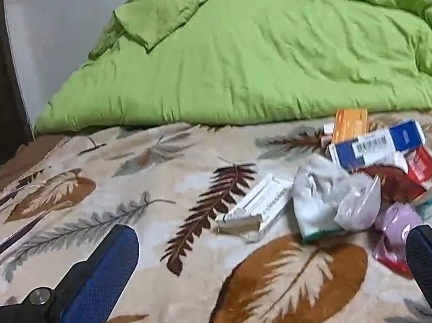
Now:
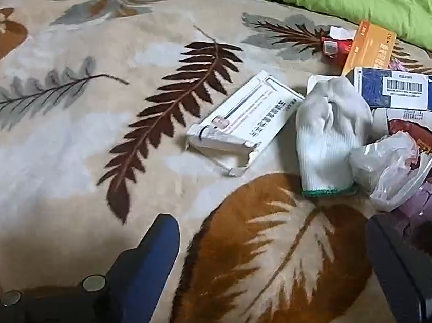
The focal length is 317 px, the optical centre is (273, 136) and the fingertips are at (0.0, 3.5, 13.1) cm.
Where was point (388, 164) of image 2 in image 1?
[345, 196]
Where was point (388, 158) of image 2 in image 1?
[345, 192]
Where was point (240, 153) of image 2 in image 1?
[254, 225]
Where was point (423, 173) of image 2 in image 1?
[370, 192]
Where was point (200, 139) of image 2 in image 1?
[224, 221]
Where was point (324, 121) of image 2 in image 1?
[310, 189]
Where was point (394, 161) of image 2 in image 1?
[349, 193]
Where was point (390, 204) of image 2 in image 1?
[353, 223]
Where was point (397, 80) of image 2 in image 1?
[364, 142]
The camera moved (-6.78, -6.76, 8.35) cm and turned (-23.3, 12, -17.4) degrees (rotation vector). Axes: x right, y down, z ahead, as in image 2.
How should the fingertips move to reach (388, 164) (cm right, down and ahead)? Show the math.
Same point in image 1: (345, 196)
Lens distortion: small
With the camera's turn undone = (345, 196) rotated by (23.3, -12, 17.4) degrees = (276, 75)
Disparity in x = 276 - 388 = -112 px
Pixels from centre = 276 - 273 = 3 px
Depth = (focal length * move right - pixels from centre * move ahead) / disparity = (317 * (-6.78) - 3 * 8.35) / (-112) = (-2149.26 - 25.05) / (-112) = -2174.31 / (-112) = 19.4 cm
Right of the camera ≈ 7.5 cm
Down from the camera ≈ 1.8 cm
From the fingertips = (right, down, depth) - fingertips = (7.5, 1.8, 19.4) - (0.0, 3.5, 13.1) = (7.5, -1.7, 6.3) cm
Would the fingertips close on that exact spot? no
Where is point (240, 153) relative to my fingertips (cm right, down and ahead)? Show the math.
Same point in image 1: (254, 225)
Lens distortion: small
With the camera's turn undone = (254, 225) rotated by (23.3, -12, 17.4) degrees = (180, 76)
Disparity in y = 76 - 153 = -77 px
Pixels from centre = 76 - 136 = -60 px
Depth = (focal length * move down - pixels from centre * move ahead) / disparity = (317 * (-6.76) - (-60) * 8.35) / (-77) = (-2142.92 - (-501)) / (-77) = -1641.92 / (-77) = 21.3 cm
Right of the camera = (x - centre x) * depth / focal length = (240 - 273) * 21.3 / 317 = -2.2 cm
Down from the camera = (y - centre y) * depth / focal length = (153 - 136) * 21.3 / 317 = 1.1 cm
From the fingertips = (right, down, depth) - fingertips = (-2.2, 1.1, 21.3) - (0.0, 3.5, 13.1) = (-2.2, -2.4, 8.2) cm
Would the fingertips close on that exact spot? no
